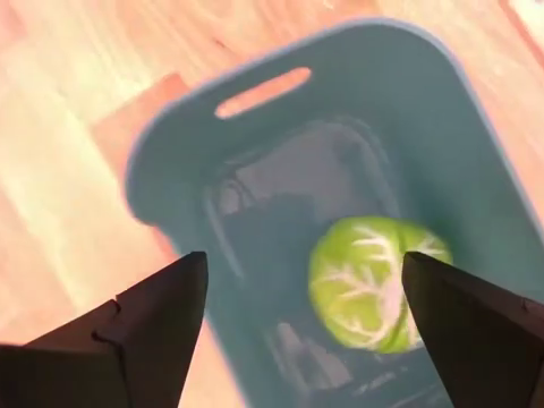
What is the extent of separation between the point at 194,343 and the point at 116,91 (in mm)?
123

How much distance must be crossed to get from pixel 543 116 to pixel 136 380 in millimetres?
189

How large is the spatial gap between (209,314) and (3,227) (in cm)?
10.1

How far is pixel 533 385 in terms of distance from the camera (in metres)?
0.06

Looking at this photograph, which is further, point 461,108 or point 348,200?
point 348,200

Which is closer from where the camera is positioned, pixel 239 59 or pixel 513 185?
pixel 513 185

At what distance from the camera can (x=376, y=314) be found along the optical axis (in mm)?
118

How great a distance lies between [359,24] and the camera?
0.10 m

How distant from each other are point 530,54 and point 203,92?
15.2cm

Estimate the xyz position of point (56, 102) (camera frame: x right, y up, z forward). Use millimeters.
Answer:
(-98, 46, 167)

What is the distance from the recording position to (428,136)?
0.426 ft

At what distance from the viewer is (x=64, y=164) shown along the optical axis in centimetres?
16.5

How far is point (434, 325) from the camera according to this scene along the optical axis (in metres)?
0.09

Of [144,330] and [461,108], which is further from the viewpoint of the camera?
[461,108]

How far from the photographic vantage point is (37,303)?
0.536ft

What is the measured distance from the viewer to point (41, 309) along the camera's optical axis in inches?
6.42

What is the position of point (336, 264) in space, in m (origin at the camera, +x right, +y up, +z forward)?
(0.021, -0.020, 0.122)

